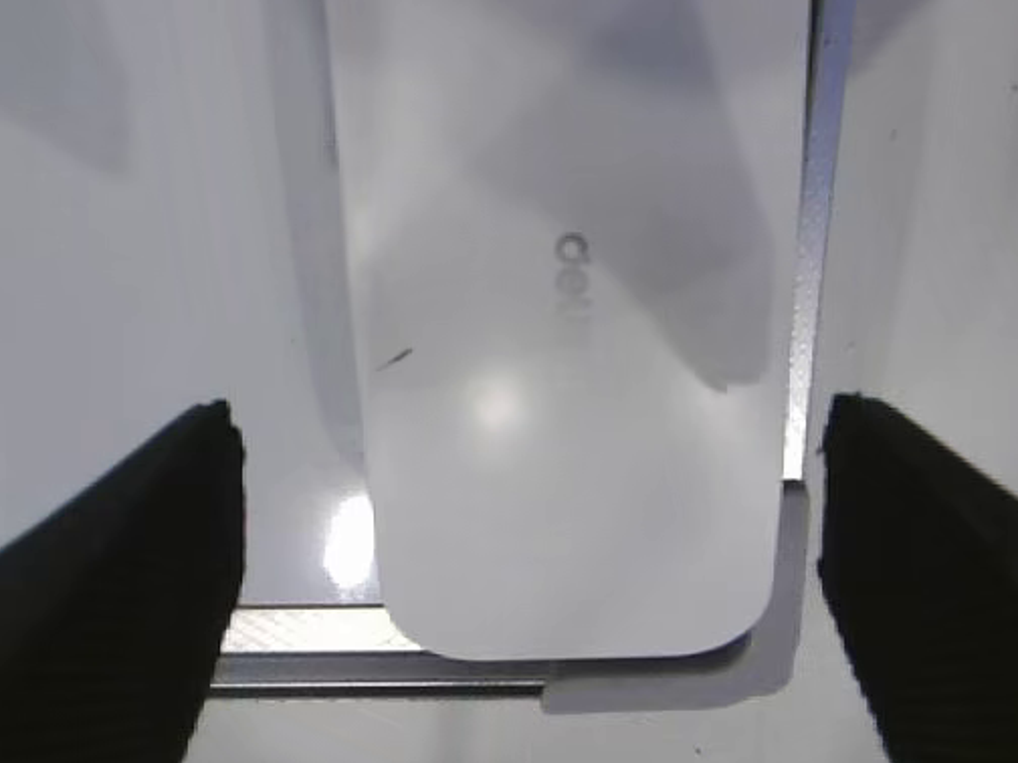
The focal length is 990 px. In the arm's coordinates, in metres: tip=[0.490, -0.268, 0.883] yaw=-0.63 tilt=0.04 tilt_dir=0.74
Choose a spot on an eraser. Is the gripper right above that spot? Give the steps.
Eraser: pixel (564, 231)
Going straight down, the gripper lands at: (523, 358)
Gap right in the picture ≈ 0.005 m
Gap up in the picture ≈ 0.020 m
Picture right, in the arm's axes = (cos(yaw), sin(yaw)) = (cos(-0.63), sin(-0.63)) = (0.808, -0.589)
Picture up, in the arm's axes = (-sin(yaw), cos(yaw)) = (0.589, 0.808)
Move = gap right * picture right + gap up * picture up = 0.005 * (0.808, -0.589) + 0.020 * (0.589, 0.808) = (0.016, 0.013) m
New position = tip + move = (0.490, -0.268) + (0.016, 0.013) = (0.506, -0.255) m
Distance to move = sqrt(0.016^2 + 0.013^2) = 0.021 m
Lined up (within 0.02 m)? 0.021 >= 0.02, so no
